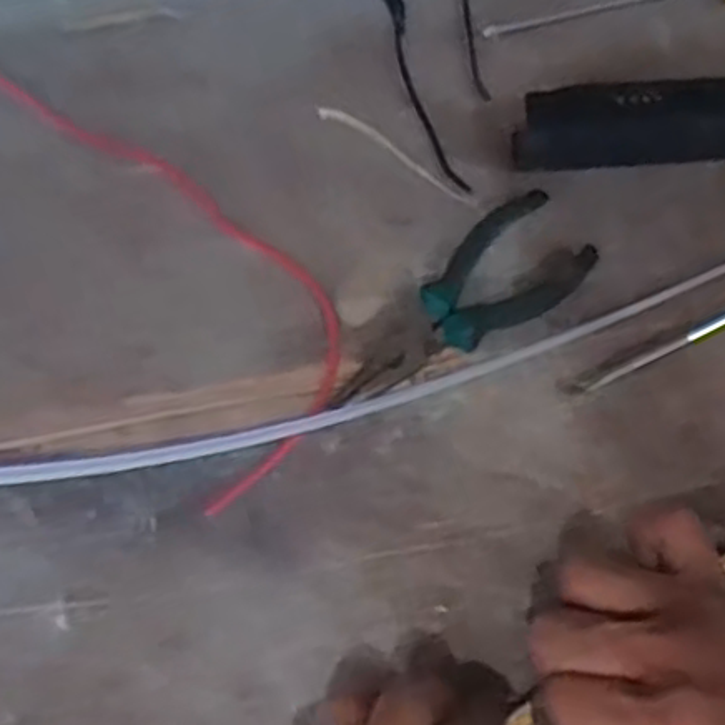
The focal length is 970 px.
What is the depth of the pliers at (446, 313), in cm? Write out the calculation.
Edge pixels: (334, 393), (547, 201)
Physical size across the view ≈ 13.9 cm
Size in pixels = √((547 − 334)² + (393 − 201)²) = 287 px
Distance from the camera = focal length × physical size / size in pixels = 970 × 13.9 / 287 = 47.0 cm
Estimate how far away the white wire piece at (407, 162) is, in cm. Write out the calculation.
Edge pixels: (318, 106), (478, 203)
Physical size across the view ≈ 10.0 cm
Size in pixels = √((478 − 318)² + (203 − 106)²) = 187 px
Distance from the camera = focal length × physical size / size in pixels = 970 × 10.0 / 187 = 51.9 cm
